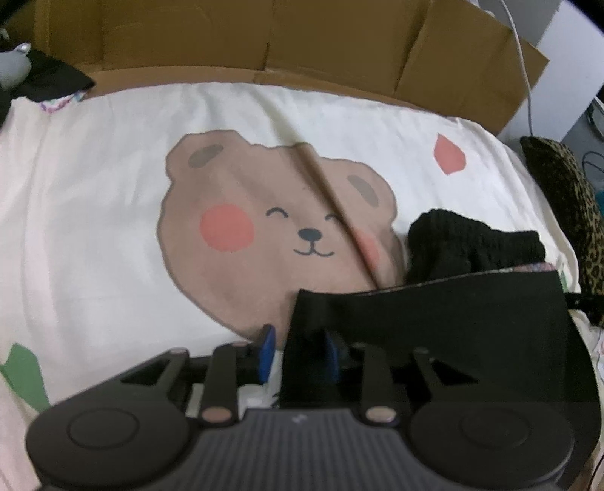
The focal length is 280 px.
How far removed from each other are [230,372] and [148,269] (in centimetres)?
12.0

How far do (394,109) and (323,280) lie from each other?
0.954 feet

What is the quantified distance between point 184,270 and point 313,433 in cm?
14.4

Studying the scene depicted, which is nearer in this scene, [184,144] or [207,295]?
[207,295]

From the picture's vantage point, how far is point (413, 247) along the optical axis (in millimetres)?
195

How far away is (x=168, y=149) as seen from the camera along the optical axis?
21.5 cm

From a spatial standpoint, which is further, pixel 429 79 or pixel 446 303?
pixel 429 79

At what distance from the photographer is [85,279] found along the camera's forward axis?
0.487 feet

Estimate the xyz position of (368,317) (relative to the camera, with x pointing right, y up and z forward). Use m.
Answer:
(0.040, -0.030, 0.161)

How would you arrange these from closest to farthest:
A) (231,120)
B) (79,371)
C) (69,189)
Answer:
(79,371) < (69,189) < (231,120)

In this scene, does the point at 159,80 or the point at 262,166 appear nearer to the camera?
the point at 262,166

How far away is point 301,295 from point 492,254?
0.147m

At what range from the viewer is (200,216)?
0.619ft

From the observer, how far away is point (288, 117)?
0.264 metres

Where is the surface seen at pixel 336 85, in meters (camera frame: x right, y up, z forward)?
(0.058, 0.298, 0.383)

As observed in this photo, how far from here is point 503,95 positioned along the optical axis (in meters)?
0.312

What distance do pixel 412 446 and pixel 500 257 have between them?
0.188 meters

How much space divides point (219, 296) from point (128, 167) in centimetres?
15.0

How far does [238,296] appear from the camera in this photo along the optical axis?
168mm

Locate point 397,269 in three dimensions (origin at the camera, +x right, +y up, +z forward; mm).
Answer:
(71, -2, 198)

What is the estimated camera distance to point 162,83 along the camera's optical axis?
0.313 metres

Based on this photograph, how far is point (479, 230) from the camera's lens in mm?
176

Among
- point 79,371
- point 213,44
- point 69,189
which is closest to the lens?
point 79,371
